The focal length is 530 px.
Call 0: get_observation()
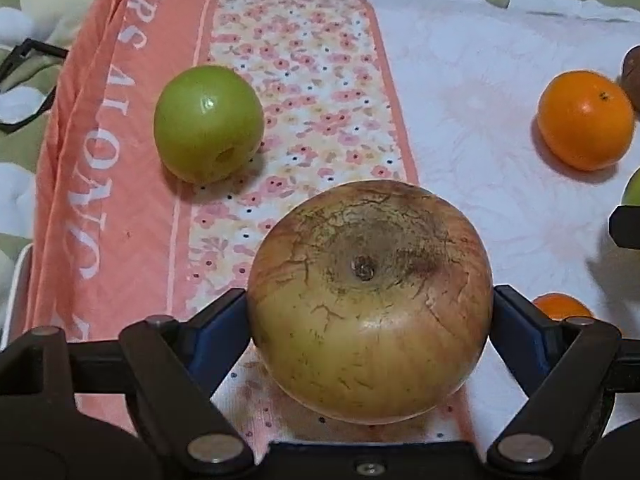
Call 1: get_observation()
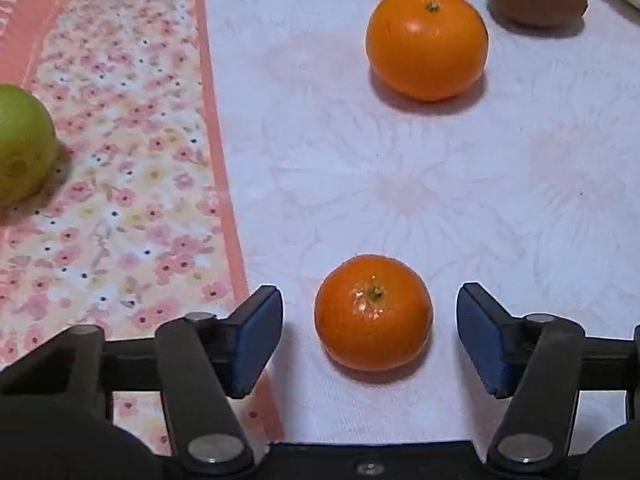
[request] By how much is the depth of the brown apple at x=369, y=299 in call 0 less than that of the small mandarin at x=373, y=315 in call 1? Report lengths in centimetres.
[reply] 2.5
